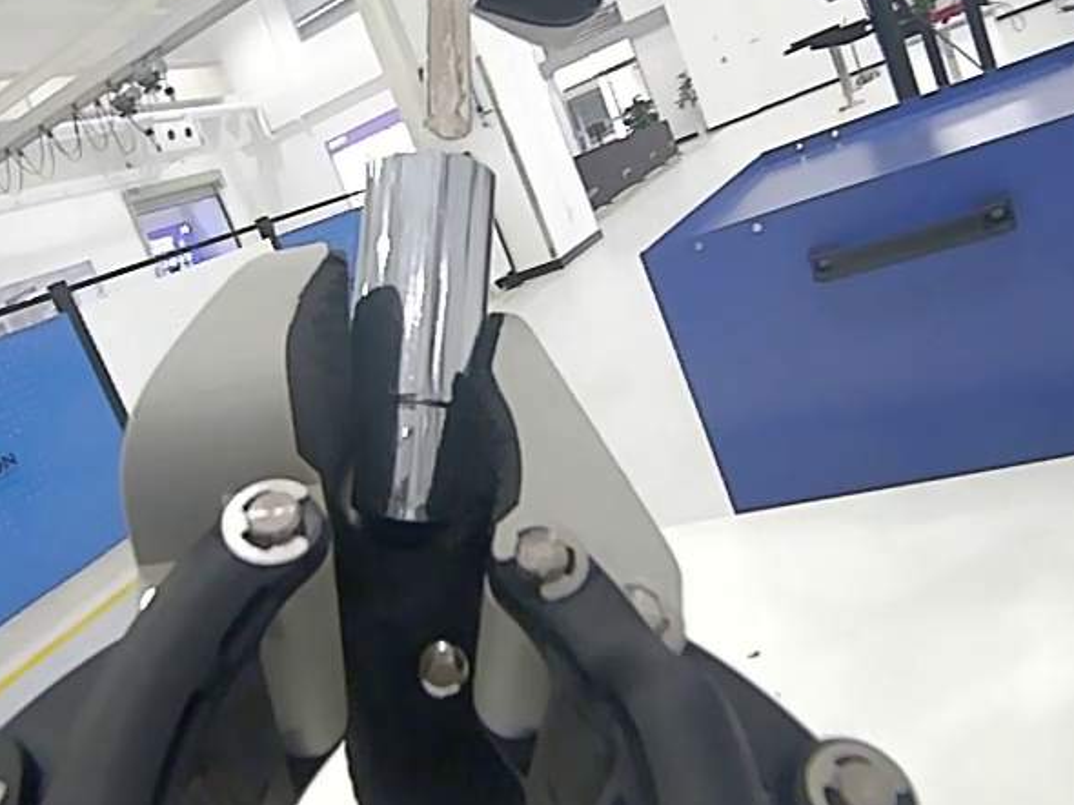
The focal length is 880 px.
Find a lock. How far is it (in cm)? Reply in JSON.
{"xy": [428, 230], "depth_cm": 12.5}
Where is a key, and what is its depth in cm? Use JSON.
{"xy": [448, 61], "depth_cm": 14.6}
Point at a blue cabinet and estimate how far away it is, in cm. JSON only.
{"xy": [971, 306], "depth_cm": 63.6}
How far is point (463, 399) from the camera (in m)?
0.117
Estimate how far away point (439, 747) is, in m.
0.111
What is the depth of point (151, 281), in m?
4.202
